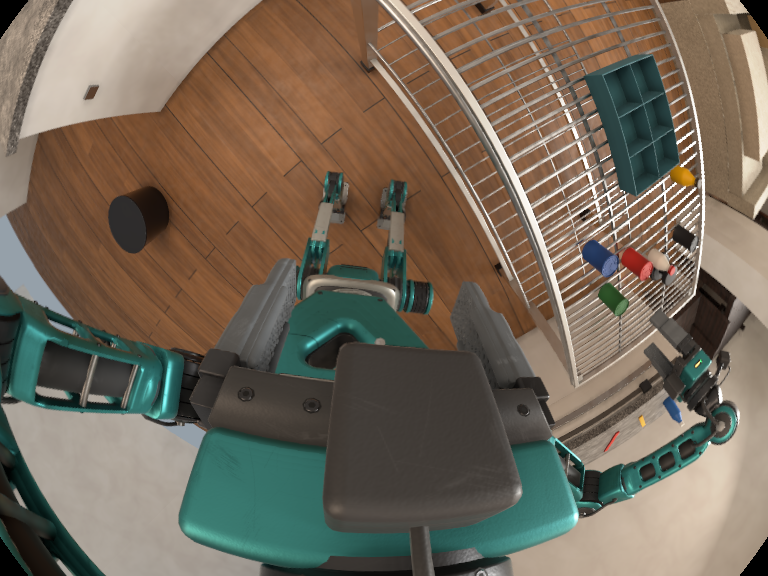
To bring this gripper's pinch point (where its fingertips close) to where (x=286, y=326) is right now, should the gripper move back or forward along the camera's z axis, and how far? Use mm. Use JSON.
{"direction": "back", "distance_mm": 26}

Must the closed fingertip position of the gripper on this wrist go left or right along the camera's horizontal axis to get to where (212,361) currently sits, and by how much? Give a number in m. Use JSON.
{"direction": "left", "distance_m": 0.053}

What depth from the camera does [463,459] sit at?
36mm

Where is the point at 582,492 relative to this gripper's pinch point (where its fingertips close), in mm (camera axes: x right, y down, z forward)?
(349, 355, 138)

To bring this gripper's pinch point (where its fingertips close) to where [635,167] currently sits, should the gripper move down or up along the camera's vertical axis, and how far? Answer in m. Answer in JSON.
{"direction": "up", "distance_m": 0.269}

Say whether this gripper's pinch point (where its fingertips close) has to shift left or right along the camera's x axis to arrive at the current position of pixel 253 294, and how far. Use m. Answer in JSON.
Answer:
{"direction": "left", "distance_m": 0.054}

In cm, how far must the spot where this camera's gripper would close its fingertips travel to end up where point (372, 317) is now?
28.0

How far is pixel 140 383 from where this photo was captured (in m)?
0.191

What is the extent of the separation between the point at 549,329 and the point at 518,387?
1.113m

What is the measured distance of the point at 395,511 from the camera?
0.094ft

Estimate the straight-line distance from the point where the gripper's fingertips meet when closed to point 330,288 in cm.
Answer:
43.5

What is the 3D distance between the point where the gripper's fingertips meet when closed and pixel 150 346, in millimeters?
295

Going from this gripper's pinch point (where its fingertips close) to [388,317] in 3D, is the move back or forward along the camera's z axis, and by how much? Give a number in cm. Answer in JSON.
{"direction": "forward", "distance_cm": 28.2}

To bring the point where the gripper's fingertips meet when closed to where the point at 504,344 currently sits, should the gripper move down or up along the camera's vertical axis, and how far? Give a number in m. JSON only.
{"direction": "down", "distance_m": 0.023}

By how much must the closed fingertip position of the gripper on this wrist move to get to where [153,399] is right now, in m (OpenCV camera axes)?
(-0.247, 0.120, 0.050)

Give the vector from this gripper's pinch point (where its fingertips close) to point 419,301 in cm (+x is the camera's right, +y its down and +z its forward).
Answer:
(8.7, 3.0, 48.9)

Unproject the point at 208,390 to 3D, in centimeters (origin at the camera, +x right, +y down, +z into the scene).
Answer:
(-5.4, 3.2, 6.9)

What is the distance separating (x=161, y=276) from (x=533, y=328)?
8.678 ft

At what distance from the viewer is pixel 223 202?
4.056 ft

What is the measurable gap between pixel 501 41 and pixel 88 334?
63.08 inches
